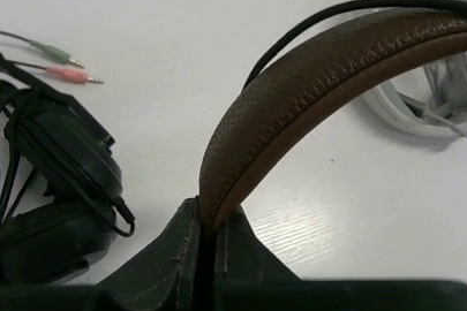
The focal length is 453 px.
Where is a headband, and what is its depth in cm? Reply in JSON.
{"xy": [323, 71], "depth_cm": 10.1}
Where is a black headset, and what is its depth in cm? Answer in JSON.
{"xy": [67, 143], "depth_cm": 29.8}
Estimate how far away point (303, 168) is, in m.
0.425
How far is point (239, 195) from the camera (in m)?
0.109
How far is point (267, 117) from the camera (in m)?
0.104
